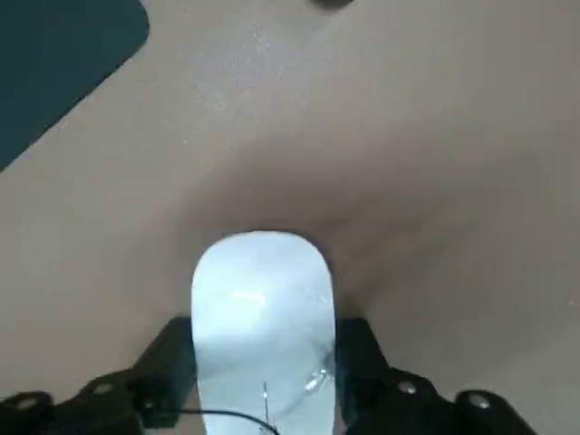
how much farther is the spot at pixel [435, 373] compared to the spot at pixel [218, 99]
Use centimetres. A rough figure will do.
2 cm
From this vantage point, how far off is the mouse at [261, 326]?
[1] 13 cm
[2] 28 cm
[1]
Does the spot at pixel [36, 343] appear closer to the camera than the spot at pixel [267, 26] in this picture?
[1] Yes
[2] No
[2]
